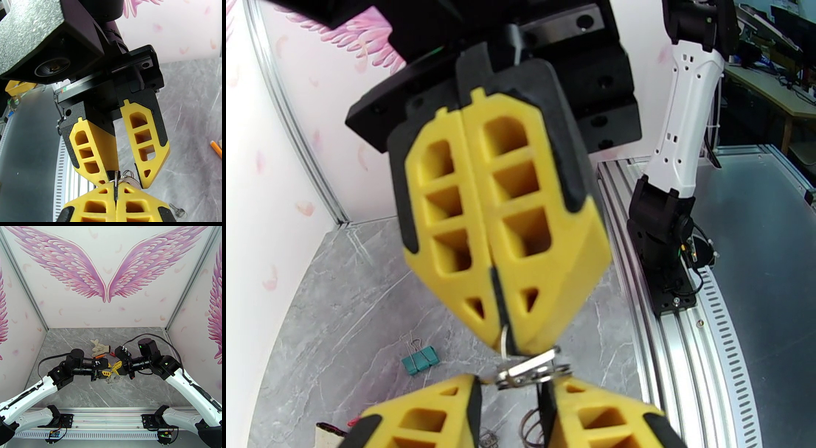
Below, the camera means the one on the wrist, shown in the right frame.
Seen from the hand camera, aiming at the keys at column 529, row 372 calls for a shift up.
Relative to the jaws, the side-to-side position of the keys at column 529, row 372 is one millimetre to the right.
